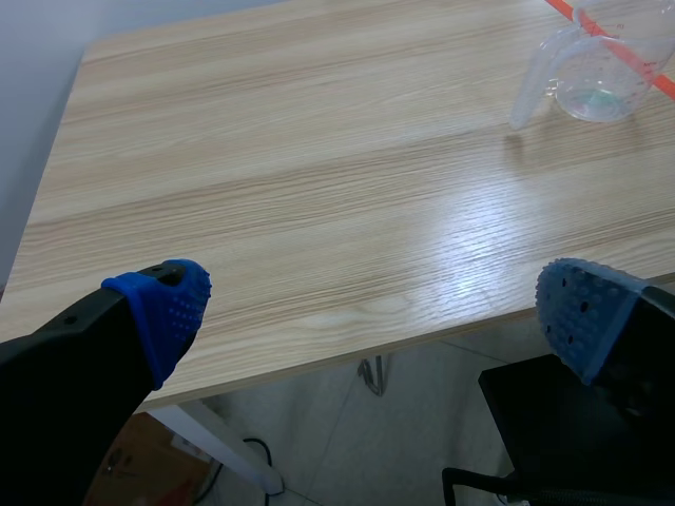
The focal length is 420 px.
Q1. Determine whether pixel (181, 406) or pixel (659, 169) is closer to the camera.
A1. pixel (659, 169)

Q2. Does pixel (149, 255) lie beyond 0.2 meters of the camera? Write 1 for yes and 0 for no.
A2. 1

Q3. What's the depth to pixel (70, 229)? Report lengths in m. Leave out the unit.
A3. 0.387

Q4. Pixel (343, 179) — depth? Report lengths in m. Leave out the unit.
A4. 0.392

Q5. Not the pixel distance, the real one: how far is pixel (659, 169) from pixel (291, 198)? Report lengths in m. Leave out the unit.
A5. 0.330

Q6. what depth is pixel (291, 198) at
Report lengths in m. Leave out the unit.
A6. 0.383

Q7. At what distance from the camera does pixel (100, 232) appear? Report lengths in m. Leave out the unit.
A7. 0.381

